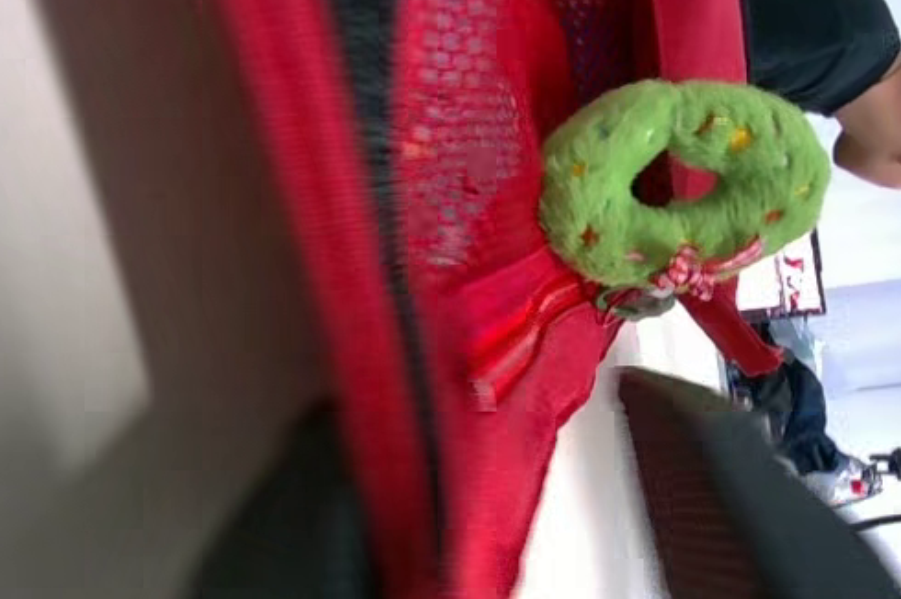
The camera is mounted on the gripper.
Q: Any idea how wide the fuzzy green charm is?
[A] 13.1 centimetres [B] 6.4 centimetres
A: [B]
Q: What's the z-distance of the fuzzy green charm from the camera?
[A] 24.2 centimetres [B] 36.7 centimetres [C] 55.7 centimetres [D] 15.9 centimetres
A: [D]
